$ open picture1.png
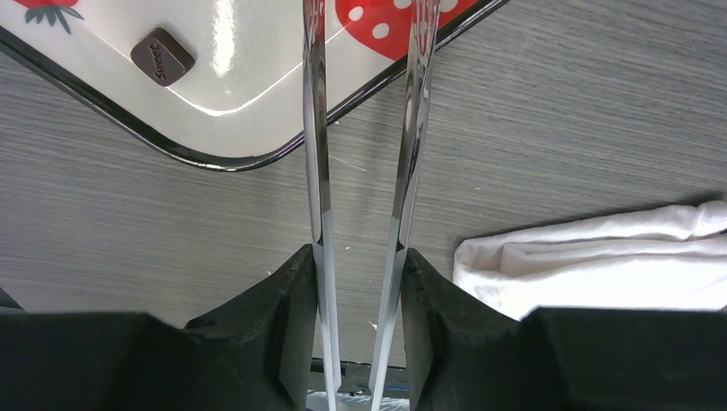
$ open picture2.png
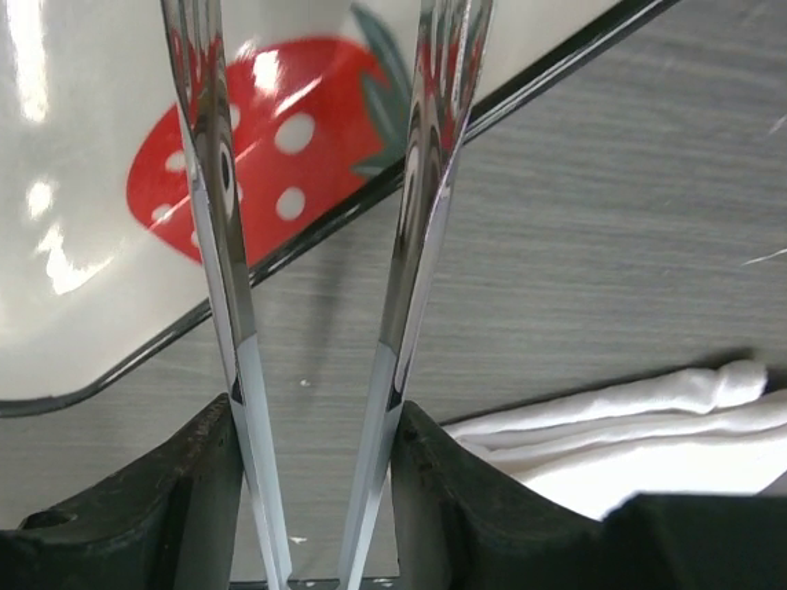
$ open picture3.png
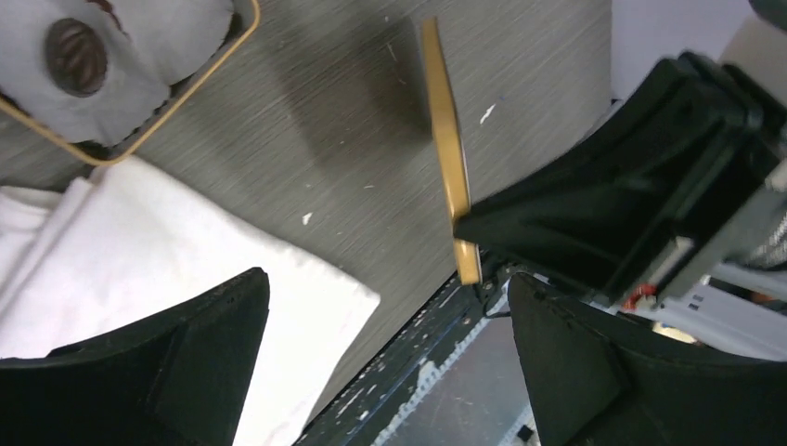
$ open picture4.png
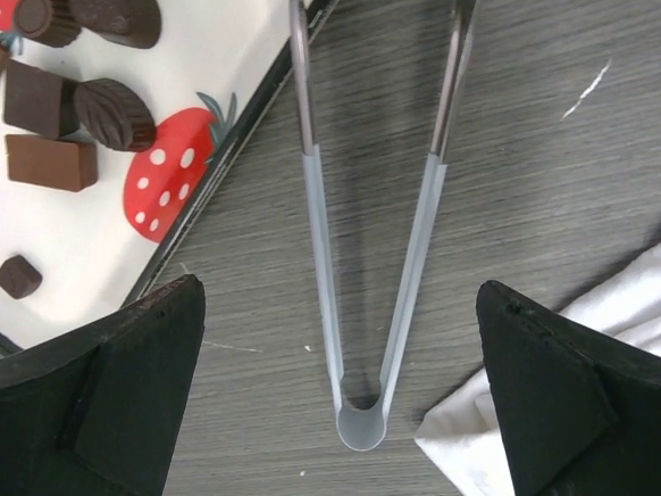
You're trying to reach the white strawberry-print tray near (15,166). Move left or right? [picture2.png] Left
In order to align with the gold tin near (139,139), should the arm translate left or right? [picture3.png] Left
